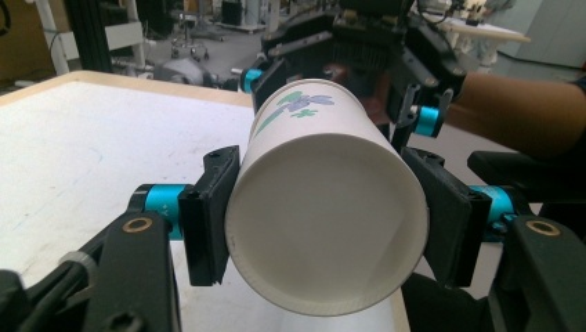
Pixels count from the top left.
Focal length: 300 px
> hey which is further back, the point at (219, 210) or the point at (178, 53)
the point at (178, 53)
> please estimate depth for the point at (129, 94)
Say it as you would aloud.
fifty centimetres
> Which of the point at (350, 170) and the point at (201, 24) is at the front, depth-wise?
the point at (350, 170)
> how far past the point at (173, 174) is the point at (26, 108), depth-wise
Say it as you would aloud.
nine centimetres
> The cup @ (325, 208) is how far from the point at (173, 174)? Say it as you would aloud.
twenty-eight centimetres
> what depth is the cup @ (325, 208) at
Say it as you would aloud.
eight centimetres
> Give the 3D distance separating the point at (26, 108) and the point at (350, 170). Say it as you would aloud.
fifty-one centimetres
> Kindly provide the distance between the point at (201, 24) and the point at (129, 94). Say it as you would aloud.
four hundred eighteen centimetres
